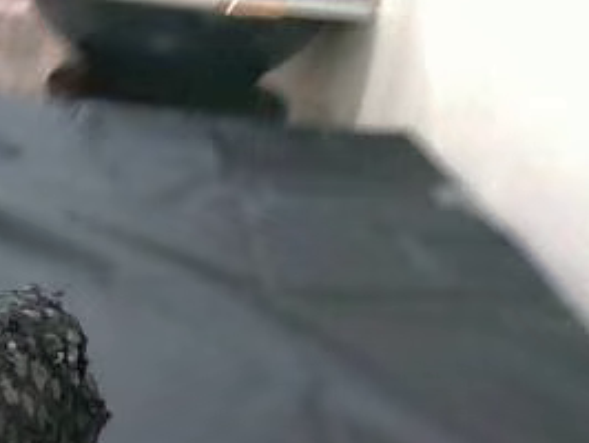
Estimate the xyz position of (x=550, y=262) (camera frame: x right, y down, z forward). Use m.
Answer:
(0.202, 0.033, 0.710)

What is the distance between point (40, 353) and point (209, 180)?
64.0cm

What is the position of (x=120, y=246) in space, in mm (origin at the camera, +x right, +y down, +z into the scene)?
(-114, 17, 589)

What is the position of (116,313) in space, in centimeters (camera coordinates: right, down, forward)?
(-10.2, 5.3, 51.2)

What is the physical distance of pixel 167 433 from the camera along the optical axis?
416 mm

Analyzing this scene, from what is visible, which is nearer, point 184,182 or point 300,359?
point 300,359

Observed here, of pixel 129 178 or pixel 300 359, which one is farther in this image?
pixel 129 178

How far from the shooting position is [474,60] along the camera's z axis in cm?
84.3

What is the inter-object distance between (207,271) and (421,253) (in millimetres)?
171

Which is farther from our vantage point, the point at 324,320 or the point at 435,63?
the point at 435,63

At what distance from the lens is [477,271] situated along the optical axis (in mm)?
648

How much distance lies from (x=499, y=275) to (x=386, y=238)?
0.09 m

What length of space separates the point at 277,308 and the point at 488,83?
1.219 ft

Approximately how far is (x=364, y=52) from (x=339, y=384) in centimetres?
63.0

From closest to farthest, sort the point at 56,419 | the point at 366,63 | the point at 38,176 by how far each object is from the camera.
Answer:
1. the point at 56,419
2. the point at 38,176
3. the point at 366,63

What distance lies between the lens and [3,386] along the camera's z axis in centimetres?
7.8

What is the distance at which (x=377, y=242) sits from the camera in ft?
2.19

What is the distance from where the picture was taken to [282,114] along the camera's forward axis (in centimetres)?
104.7

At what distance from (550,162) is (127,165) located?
34.0cm

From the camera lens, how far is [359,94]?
41.35 inches

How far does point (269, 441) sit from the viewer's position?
16.59 inches

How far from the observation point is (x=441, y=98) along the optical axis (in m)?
0.89

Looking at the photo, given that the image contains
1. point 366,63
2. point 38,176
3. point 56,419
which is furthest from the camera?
point 366,63
